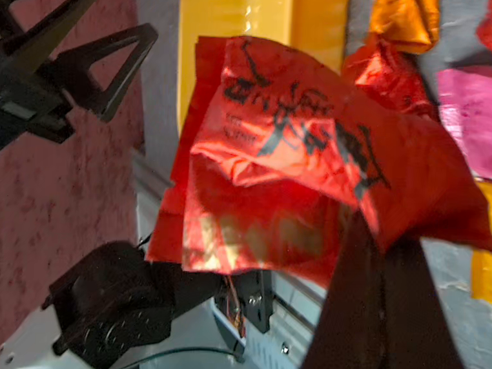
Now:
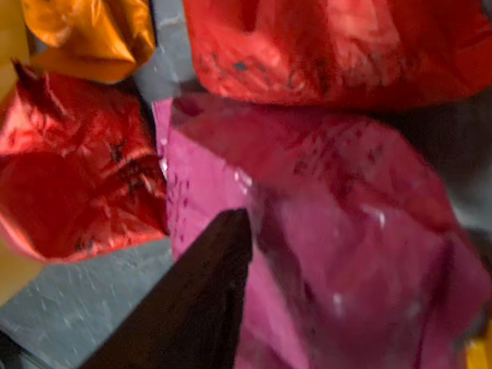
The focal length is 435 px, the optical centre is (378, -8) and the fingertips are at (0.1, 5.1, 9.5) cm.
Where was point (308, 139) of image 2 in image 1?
out of view
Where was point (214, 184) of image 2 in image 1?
out of view
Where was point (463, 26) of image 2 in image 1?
out of view
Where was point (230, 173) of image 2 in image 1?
out of view
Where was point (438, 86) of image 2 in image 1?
out of view
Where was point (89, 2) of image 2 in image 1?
[409, 8]
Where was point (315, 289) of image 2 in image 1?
out of view
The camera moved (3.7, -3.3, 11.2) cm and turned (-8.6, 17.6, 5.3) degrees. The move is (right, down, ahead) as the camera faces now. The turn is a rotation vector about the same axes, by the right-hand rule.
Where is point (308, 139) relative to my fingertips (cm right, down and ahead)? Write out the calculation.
Same point in image 1: out of view, so can't triangulate
Depth ≈ 9.6 cm
Right of the camera ≈ -1.5 cm
Down from the camera ≈ 3.0 cm
From the fingertips = (right, down, depth) − fingertips = (-1.5, 3.0, 9.6) − (0.1, 5.1, 9.5) = (-1.6, -2.1, 0.1) cm
Between the fingers? maybe
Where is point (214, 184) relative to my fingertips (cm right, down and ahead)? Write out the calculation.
Same point in image 1: out of view, so can't triangulate
Depth ≈ 10.7 cm
Right of the camera ≈ -4.0 cm
Down from the camera ≈ 4.4 cm
From the fingertips = (right, down, depth) − fingertips = (-4.0, 4.4, 10.7) − (0.1, 5.1, 9.5) = (-4.1, -0.7, 1.2) cm
Between the fingers? maybe
